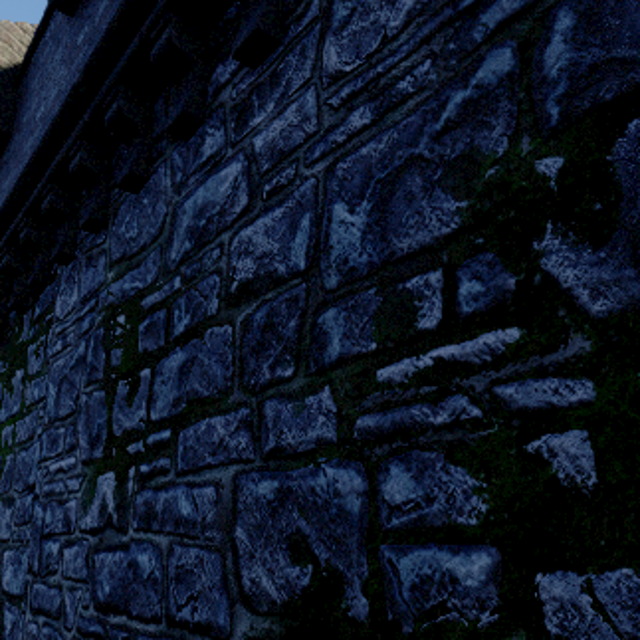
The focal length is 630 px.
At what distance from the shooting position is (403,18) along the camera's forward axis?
140 inches

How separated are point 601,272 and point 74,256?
6.33 m

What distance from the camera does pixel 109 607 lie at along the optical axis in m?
4.72

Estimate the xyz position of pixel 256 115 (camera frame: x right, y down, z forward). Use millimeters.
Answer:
(-465, -1370, 4566)

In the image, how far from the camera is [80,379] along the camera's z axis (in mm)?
6367

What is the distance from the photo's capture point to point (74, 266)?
24.0ft

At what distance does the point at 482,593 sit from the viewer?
234cm

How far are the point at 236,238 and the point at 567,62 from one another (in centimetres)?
232

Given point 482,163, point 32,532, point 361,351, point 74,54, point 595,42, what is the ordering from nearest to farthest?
point 595,42
point 482,163
point 361,351
point 32,532
point 74,54

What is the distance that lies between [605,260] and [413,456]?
3.46ft

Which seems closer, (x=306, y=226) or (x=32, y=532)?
(x=306, y=226)

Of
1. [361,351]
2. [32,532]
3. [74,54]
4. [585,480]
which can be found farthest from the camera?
[74,54]

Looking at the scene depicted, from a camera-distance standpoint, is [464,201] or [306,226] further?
[306,226]

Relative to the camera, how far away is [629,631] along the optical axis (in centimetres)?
195

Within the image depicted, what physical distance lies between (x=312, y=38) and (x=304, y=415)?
2.38 meters

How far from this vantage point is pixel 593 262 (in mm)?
2383

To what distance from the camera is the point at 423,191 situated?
313 centimetres

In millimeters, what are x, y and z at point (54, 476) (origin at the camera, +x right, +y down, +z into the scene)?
(-2879, 1696, 6411)

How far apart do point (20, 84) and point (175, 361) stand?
695 cm

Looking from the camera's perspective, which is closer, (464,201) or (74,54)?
(464,201)

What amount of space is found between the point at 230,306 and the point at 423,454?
1.98m

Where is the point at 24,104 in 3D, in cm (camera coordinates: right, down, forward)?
(-418, -299, 896)

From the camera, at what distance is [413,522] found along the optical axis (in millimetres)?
2671
